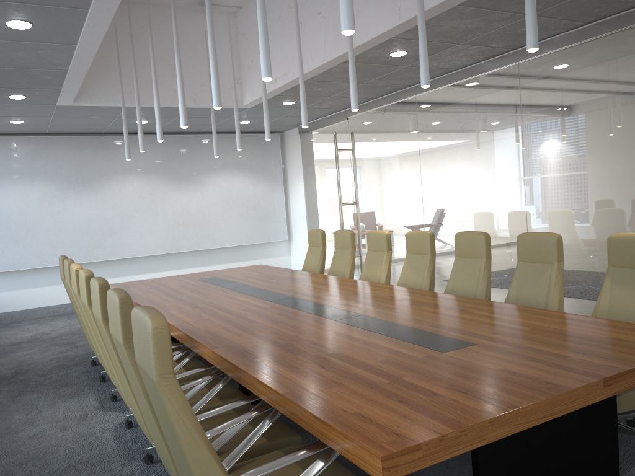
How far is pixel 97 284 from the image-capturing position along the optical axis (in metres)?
3.61

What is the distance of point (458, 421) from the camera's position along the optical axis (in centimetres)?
219

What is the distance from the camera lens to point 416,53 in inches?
261

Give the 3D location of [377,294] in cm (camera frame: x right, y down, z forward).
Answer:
(57, 54, 520)

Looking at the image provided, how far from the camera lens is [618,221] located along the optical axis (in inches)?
233

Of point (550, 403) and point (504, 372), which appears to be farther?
point (504, 372)

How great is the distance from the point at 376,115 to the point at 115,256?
586 centimetres

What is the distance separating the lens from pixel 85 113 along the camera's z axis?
8756 millimetres

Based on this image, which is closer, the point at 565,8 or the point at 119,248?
the point at 565,8

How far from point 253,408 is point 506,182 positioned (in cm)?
520

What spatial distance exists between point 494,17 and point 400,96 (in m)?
3.44

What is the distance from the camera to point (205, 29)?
8790 mm

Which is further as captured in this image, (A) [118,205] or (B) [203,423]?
(A) [118,205]

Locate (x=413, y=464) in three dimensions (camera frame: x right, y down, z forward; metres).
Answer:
(0.35, 0.83, 2.02)

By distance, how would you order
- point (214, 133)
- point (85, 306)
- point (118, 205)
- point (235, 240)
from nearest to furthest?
1. point (85, 306)
2. point (214, 133)
3. point (118, 205)
4. point (235, 240)

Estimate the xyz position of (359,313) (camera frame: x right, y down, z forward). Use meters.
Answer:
(0.34, 0.60, 4.41)

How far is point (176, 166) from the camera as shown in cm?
1160

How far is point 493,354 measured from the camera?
3.05m

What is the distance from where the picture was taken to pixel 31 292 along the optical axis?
10519mm

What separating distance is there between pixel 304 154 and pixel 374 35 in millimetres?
6264

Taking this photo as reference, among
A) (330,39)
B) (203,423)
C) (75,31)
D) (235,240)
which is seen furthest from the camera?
(235,240)

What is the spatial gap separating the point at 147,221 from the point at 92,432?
711 cm

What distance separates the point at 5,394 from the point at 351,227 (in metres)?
6.45
